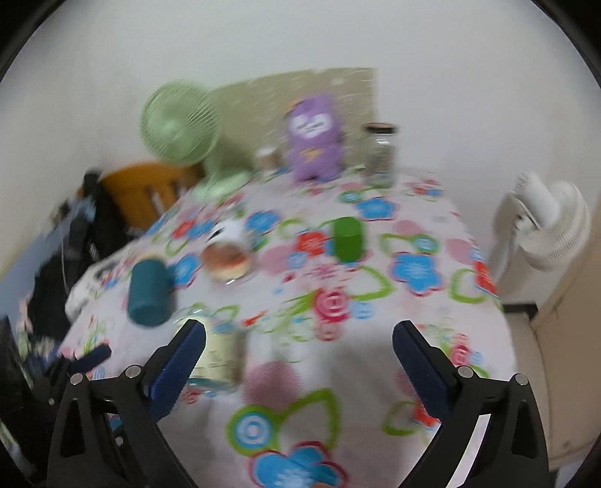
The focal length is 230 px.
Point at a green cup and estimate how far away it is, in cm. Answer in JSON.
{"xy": [347, 232], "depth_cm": 30.2}
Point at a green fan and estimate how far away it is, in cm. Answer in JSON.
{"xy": [180, 117], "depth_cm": 39.3}
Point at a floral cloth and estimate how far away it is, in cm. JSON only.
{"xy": [324, 405], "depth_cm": 18.4}
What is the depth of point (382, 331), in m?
0.23
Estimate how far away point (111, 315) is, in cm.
29.9
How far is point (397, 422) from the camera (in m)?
0.16
